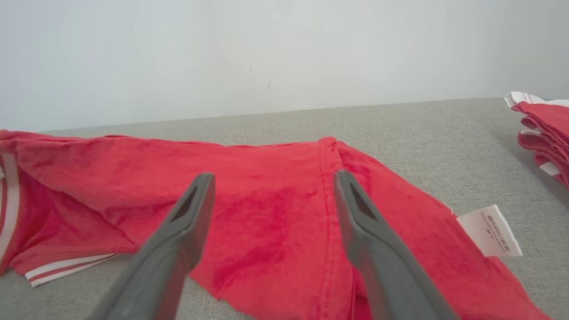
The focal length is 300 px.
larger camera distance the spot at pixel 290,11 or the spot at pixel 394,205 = the spot at pixel 290,11
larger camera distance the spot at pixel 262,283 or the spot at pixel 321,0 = the spot at pixel 321,0
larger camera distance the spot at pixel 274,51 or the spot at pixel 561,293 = the spot at pixel 274,51
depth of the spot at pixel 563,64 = 549 millimeters
